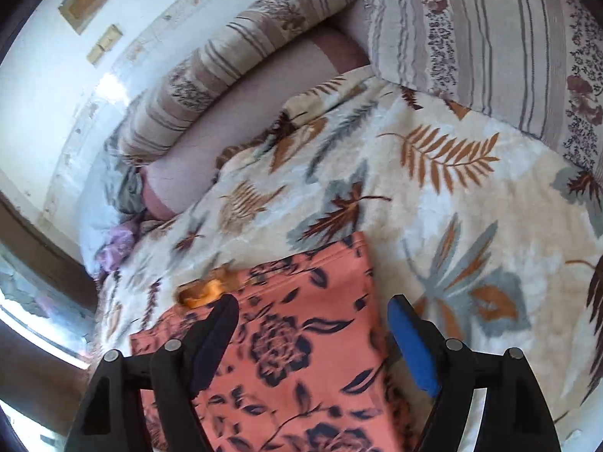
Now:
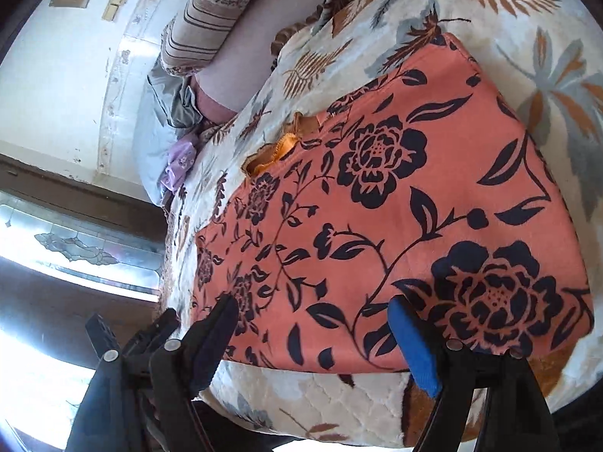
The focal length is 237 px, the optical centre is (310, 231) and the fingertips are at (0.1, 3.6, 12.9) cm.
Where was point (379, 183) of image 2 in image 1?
[276, 369]
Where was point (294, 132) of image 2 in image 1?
[220, 281]
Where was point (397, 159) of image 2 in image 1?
[290, 355]
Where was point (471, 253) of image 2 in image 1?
[329, 430]
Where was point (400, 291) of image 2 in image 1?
[285, 441]
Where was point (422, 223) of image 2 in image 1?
[301, 405]
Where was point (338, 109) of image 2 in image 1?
[257, 275]
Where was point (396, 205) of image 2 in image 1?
[286, 389]
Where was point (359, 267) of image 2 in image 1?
[261, 421]
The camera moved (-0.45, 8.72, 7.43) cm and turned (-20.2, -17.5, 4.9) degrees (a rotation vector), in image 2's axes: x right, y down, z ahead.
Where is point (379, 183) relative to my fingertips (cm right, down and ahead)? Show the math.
Match in image 1: (276, 369)
Lens distortion: too large to triangulate
Depth by eye ≈ 15.4 cm
Right of the camera ≈ 4.6 cm
Down from the camera ≈ -3.3 cm
Offset = (right, down, depth) − fingertips = (4.6, -3.3, 15.4) − (0.1, 3.6, 12.9) = (4.5, -6.9, 2.5) cm
Between the fingers? no
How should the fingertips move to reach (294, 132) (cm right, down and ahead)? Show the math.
Match in image 1: (220, 281)
Lens distortion: too large to triangulate
Depth by eye ≈ 28.7 cm
Right of the camera ≈ -2.1 cm
Down from the camera ≈ -12.7 cm
Offset = (right, down, depth) − fingertips = (-2.1, -12.7, 28.7) − (0.1, 3.6, 12.9) = (-2.2, -16.3, 15.8) cm
Between the fingers? no
